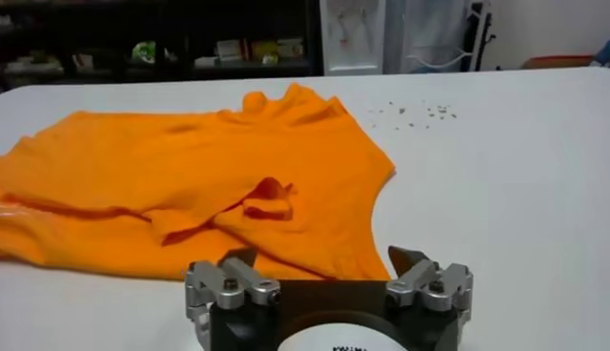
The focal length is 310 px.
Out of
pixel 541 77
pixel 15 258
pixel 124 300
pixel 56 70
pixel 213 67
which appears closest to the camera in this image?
pixel 124 300

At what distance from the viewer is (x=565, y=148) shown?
34.3 cm

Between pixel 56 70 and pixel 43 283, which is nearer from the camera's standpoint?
pixel 43 283

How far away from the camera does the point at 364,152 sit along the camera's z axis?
36.9 cm

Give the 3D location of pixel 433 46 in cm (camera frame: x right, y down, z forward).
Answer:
(73.0, -76.3, 181.7)

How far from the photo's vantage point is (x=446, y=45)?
5.905 ft

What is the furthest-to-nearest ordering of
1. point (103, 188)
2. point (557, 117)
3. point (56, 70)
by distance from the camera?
point (56, 70)
point (557, 117)
point (103, 188)

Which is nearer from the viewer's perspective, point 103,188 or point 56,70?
point 103,188

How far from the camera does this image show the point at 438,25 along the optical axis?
5.734 feet

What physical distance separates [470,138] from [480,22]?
55.48 inches

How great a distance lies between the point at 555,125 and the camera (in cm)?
38.1

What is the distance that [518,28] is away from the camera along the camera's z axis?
171.3cm

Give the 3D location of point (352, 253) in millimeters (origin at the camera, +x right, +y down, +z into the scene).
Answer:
(36, 63, 256)

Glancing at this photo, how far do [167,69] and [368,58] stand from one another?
952 millimetres

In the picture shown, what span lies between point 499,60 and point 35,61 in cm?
302.3

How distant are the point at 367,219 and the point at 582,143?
27.4 cm

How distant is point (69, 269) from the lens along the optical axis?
274 millimetres

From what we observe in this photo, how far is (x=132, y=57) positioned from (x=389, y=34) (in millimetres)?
1458

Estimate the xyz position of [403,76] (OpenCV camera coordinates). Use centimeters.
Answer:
(16.9, -17.7, 55.3)

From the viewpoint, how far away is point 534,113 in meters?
0.409

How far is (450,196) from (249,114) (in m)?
0.306

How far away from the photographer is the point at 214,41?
1.892 m

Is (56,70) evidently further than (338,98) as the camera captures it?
Yes
